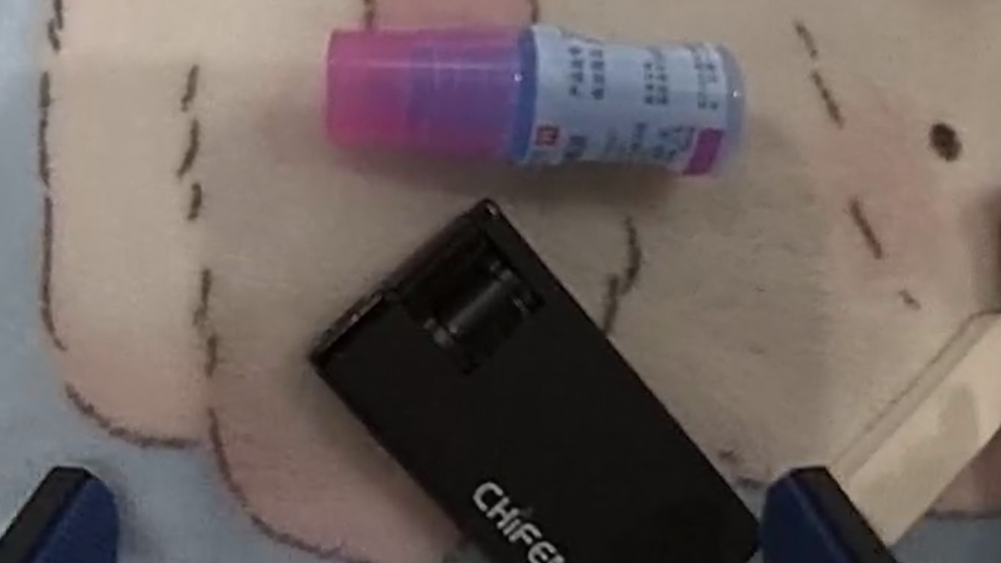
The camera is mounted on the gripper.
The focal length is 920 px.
Question: Is pulling the pale flat stick at (941, 420) to the right in the photo a way to move it away from the pink cap at (425, 95)?
Answer: yes

Question: If I tell you to grab whichever is farther left in the image, which do you take, the pale flat stick at (941, 420) or the black lighter at (537, 442)?
Answer: the black lighter

